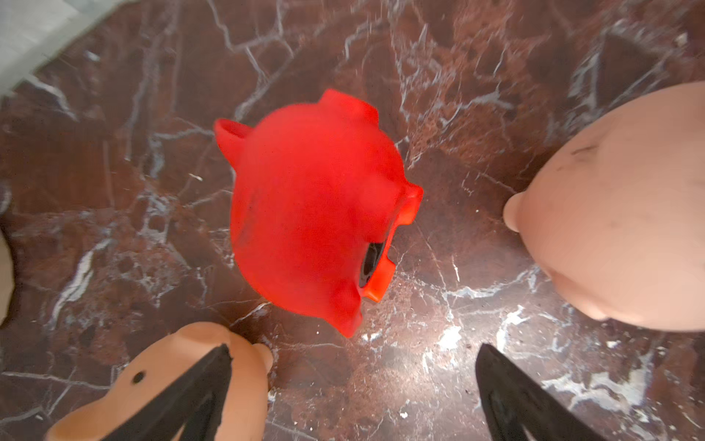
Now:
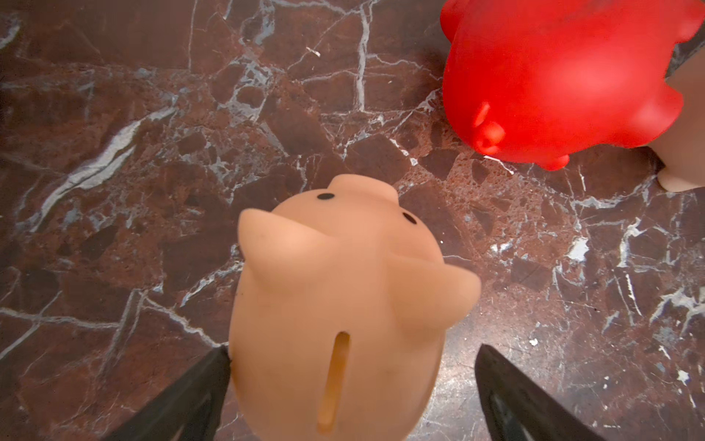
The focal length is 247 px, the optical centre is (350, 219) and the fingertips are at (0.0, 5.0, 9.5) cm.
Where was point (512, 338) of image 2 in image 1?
[384, 411]
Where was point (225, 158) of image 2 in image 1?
[149, 274]
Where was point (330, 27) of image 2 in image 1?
[205, 151]
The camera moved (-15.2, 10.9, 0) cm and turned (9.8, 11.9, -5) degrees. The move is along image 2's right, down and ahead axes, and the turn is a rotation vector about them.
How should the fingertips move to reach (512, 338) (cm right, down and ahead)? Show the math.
Match in image 1: (384, 411)
Lens distortion: small
With the camera's turn undone = (384, 411) rotated by (-9.8, -11.9, 5) degrees = (312, 490)
Shift in x = 312 - 512 = -200 px
Pixels from centre = 312 - 350 = -38 px
Depth = (focal length * move right - pixels from centre * move ahead) / shift = (247 * (-15.2) - (-38) * 0) / (-200) = (-3754.4 - 0) / (-200) = -3754.4 / (-200) = 18.8 cm
Right of the camera ≈ 12.3 cm
Down from the camera ≈ 8.5 cm
From the fingertips = (right, down, depth) - fingertips = (12.3, 8.5, 18.8) - (0.0, 5.0, 9.5) = (12.3, 3.5, 9.3) cm
Is that point where the fingertips would close? no
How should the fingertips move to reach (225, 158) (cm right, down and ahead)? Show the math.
Match in image 1: (149, 274)
Lens distortion: small
With the camera's turn undone = (149, 274) rotated by (-9.8, -11.9, 5) degrees = (20, 314)
Shift in x = 20 - 225 = -205 px
Pixels from centre = 20 - 350 = -330 px
Depth = (focal length * move right - pixels from centre * move ahead) / shift = (247 * (-15.2) - (-330) * 0) / (-205) = (-3754.4 - 0) / (-205) = -3754.4 / (-205) = 18.3 cm
Right of the camera ≈ -9.3 cm
Down from the camera ≈ -4.2 cm
From the fingertips = (right, down, depth) - fingertips = (-9.3, -4.2, 18.3) - (0.0, 5.0, 9.5) = (-9.3, -9.2, 8.8) cm
Is that point where the fingertips would close? no
